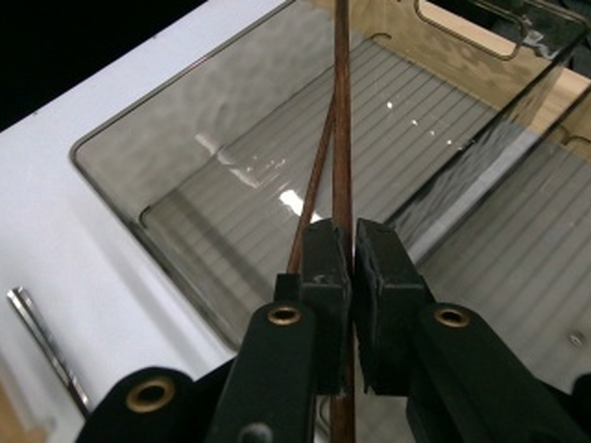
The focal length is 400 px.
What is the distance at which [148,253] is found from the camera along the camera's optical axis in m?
0.183

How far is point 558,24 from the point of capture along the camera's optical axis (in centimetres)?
23.2

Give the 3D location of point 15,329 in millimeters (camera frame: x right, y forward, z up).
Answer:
(-178, 257, -69)

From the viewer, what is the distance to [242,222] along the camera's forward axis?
0.890 ft

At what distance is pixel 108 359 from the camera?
0.240 metres

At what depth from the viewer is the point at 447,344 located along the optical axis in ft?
0.204

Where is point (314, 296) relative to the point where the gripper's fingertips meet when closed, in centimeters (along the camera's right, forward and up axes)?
(-0.8, -3.6, -0.8)

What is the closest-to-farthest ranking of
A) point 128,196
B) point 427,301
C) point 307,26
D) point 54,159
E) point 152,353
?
1. point 427,301
2. point 152,353
3. point 128,196
4. point 307,26
5. point 54,159

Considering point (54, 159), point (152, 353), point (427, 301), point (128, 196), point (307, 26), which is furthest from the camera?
point (54, 159)

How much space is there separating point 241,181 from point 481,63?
0.637 feet

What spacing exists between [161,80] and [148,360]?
0.765 ft

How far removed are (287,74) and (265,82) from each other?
0.021 meters

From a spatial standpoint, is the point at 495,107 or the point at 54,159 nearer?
the point at 495,107

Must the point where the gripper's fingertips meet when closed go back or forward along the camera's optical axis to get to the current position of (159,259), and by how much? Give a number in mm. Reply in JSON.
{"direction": "forward", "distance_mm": 69}

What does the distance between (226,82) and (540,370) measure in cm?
25.1

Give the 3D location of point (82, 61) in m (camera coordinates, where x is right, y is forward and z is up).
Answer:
(-0.214, 0.405, 0.160)

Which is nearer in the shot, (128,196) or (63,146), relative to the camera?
(128,196)

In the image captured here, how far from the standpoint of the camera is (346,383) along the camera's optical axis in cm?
8.0

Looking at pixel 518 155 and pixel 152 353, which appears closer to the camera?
pixel 152 353

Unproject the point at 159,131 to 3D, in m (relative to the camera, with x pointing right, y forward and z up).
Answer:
(-0.085, 0.254, 0.056)

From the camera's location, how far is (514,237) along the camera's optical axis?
0.793 ft

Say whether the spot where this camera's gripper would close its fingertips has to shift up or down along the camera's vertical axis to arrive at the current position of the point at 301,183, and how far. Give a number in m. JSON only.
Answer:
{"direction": "up", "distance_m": 0.033}

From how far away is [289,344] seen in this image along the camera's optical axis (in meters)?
0.063

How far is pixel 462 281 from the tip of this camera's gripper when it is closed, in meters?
0.152

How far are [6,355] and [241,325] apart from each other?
148mm

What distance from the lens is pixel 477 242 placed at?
0.243 metres

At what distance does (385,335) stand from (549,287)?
199 millimetres
